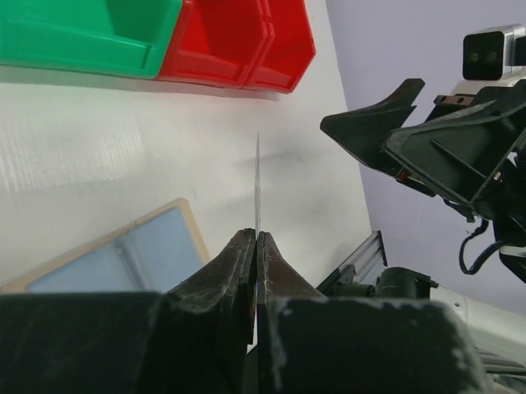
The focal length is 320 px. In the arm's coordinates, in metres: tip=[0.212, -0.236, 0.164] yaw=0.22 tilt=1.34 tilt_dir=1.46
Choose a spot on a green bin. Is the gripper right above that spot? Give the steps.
Green bin: pixel (117, 37)
Spot straight below the gripper: (92, 253)
Error right in the picture ≈ -0.028 m, ignoring height (the point only appears right of the landing spot because of the viewpoint)
Error up in the picture ≈ 0.151 m
Picture right, in the arm's axes = (cos(yaw), sin(yaw)) = (cos(0.22), sin(0.22)) = (0.976, 0.218)
Picture up, in the arm's axes = (-sin(yaw), cos(yaw)) = (-0.218, 0.976)
Move = error right × picture right + error up × picture up = -0.028 × (0.976, 0.218) + 0.151 × (-0.218, 0.976) = (-0.060, 0.141) m
Goal = tip + move = (0.212, -0.236) + (-0.060, 0.141) = (0.152, -0.095) m
Distance to move = √((-0.060)² + 0.141²) = 0.153 m
Lined up (within 0.02 m)? 0.153 ≥ 0.02, so no
